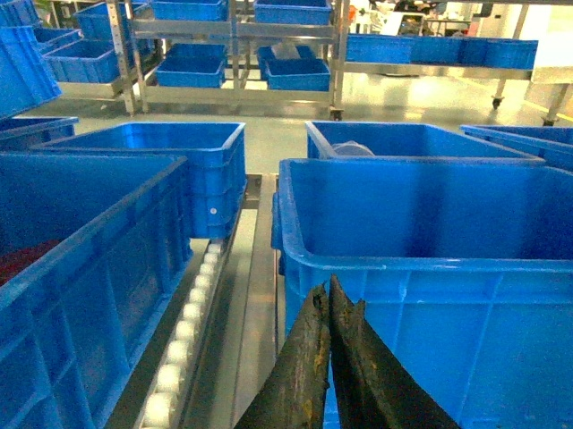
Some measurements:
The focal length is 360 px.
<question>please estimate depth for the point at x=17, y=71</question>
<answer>Depth: 80.0 cm.</answer>
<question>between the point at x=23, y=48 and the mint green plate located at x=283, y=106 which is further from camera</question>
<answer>I can't spot any mint green plate.</answer>
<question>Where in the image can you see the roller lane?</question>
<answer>x=183, y=331</answer>
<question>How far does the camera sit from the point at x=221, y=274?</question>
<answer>Roughly 58.3 cm from the viewpoint.</answer>
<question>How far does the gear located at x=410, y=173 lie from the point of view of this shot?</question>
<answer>I'd need a view that shows the gear, and this one doesn't.</answer>
